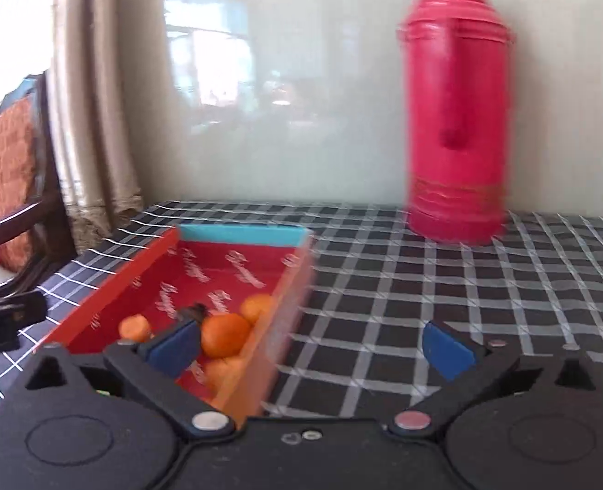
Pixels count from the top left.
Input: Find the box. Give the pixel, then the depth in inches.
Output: <248, 236>, 14.8 inches
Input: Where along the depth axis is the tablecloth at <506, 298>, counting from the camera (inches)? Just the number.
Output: 11.8
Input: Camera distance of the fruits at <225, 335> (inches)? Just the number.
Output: 9.8
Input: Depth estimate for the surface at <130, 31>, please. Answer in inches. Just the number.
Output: 23.2
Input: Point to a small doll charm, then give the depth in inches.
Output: not in view
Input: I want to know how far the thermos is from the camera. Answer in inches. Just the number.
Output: 13.1
